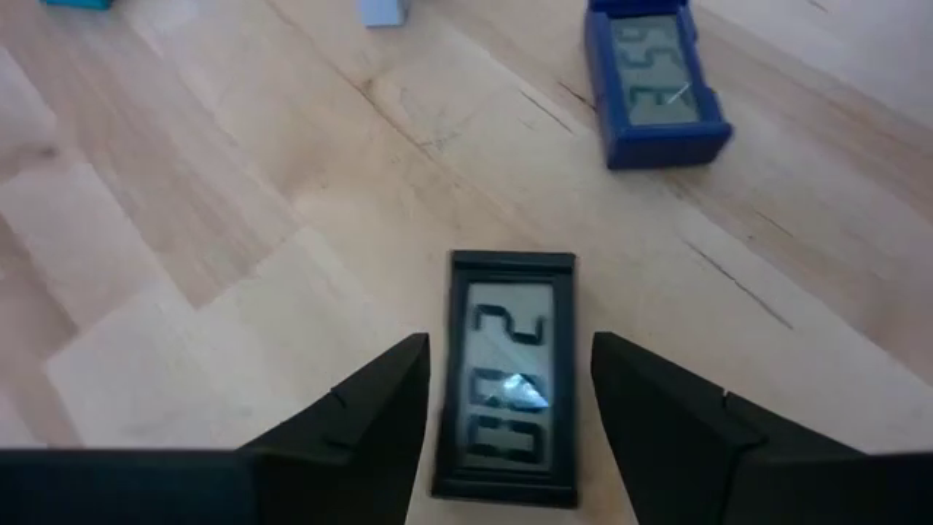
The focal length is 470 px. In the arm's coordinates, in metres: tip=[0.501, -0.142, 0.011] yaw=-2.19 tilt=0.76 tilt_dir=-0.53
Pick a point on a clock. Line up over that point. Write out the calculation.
Clock: at (508, 375)
Where the gripper would land: (514, 356)
Error right in the picture ≈ -0.002 m
Error up in the picture ≈ -0.005 m
Picture right, in the arm's axes = (cos(yaw), sin(yaw)) = (cos(-2.19), sin(-2.19)) = (-0.580, -0.814)
Picture up, in the arm's axes = (-sin(yaw), cos(yaw)) = (0.814, -0.580)
Move = error right × picture right + error up × picture up = -0.002 × (-0.580, -0.814) + (-0.005) × (0.814, -0.580) = (-0.003, 0.005) m
Goal = tip + move = (0.501, -0.142) + (-0.003, 0.005) = (0.498, -0.137) m
Length of the move = √((-0.003)² + 0.005²) = 0.006 m
Already lined up (within 0.02 m)? 0.006 < 0.02, so yes
